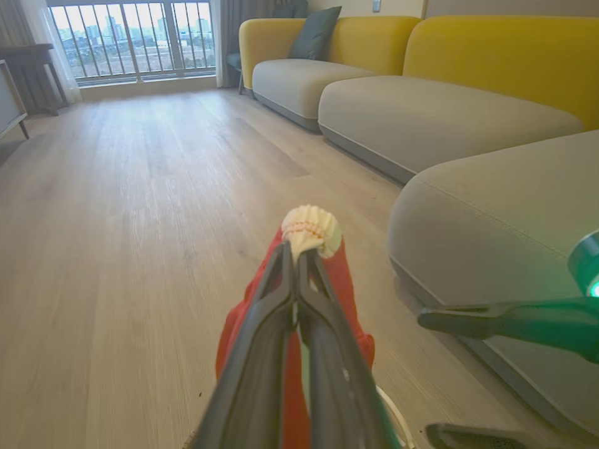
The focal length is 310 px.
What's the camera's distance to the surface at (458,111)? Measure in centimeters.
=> 110.7
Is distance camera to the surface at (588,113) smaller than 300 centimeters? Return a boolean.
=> true
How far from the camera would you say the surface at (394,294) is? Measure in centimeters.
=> 84.7
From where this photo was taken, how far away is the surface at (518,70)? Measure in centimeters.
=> 139.7
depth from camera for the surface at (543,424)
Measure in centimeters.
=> 55.9
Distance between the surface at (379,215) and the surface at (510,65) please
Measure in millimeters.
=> 1064
